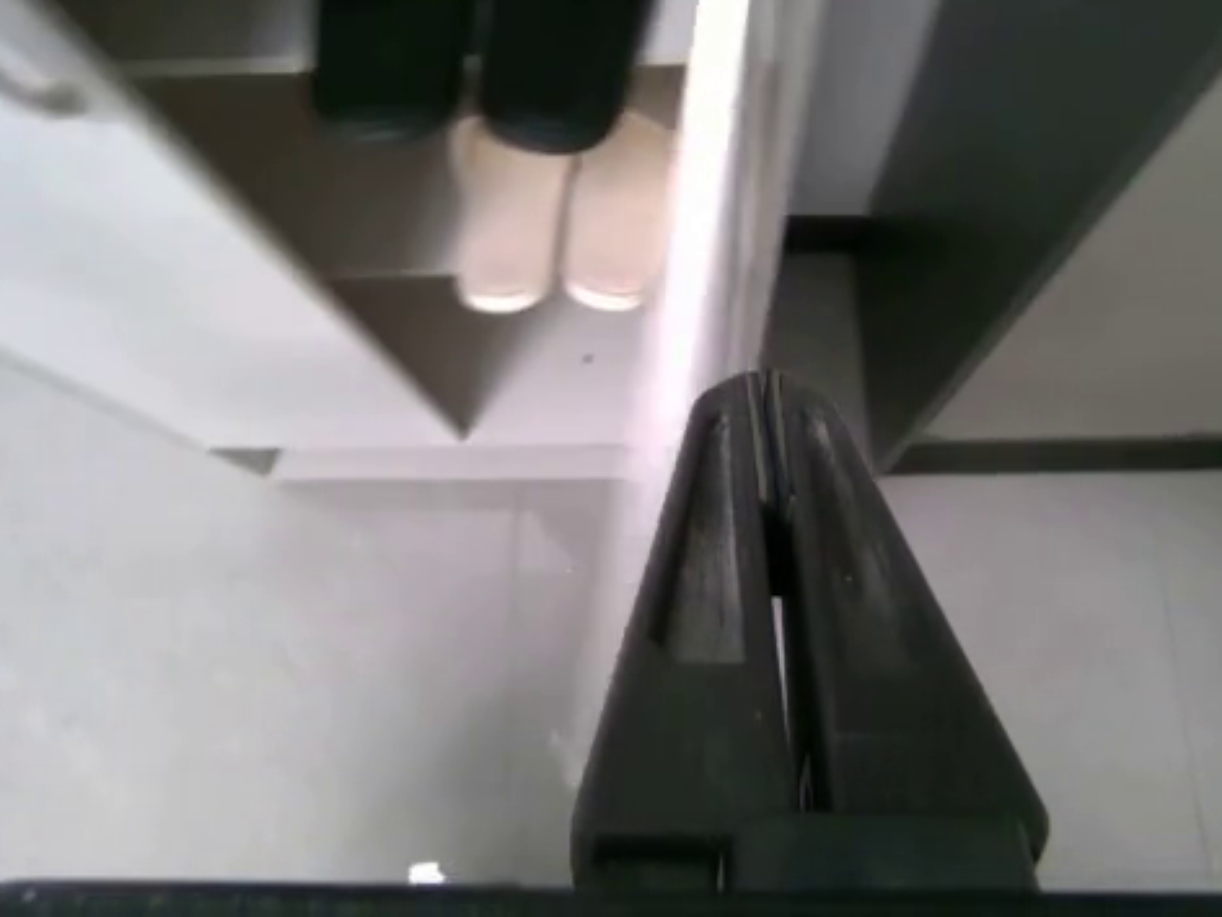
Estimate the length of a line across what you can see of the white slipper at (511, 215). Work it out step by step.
Physical size: about 8.1 cm
Endpoints: (459, 215), (560, 215)
Size in the image = 560 - 459 = 101 px
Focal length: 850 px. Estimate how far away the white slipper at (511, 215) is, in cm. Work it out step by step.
Distance from the camera = focal length * physical size / size in the image = 850 * 8.1 / 101 = 68.2 cm
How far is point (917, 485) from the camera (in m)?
1.069
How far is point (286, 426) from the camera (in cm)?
86.9
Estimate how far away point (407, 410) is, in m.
0.807
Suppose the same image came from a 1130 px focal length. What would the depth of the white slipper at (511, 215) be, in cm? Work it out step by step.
Distance from the camera = focal length * physical size / size in the image = 1130 * 8.1 / 101 = 90.6 cm
